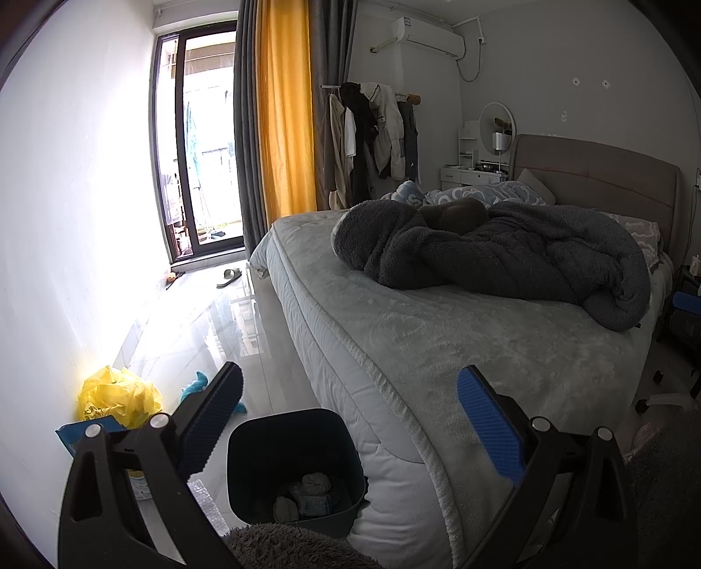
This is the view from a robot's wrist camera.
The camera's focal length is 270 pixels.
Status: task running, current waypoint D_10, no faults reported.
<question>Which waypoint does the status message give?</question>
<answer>The current waypoint is D_10.</answer>
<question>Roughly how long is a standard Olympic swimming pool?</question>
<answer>An Olympic swimming pool is 50 metres long.</answer>
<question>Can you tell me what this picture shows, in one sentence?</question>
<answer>A wide-angle view of a bedroom with a large bed, a crumpled dark grey blanket, clothes hanging on a rail, a glass door with curtains and a black bin on the shiny floor, seen past two gripper jaws.</answer>
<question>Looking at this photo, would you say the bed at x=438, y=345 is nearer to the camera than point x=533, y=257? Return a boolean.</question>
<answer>true</answer>
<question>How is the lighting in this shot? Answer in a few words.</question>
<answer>Dim room, overexposed doorway and left wall.</answer>
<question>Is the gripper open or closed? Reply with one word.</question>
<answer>Open</answer>
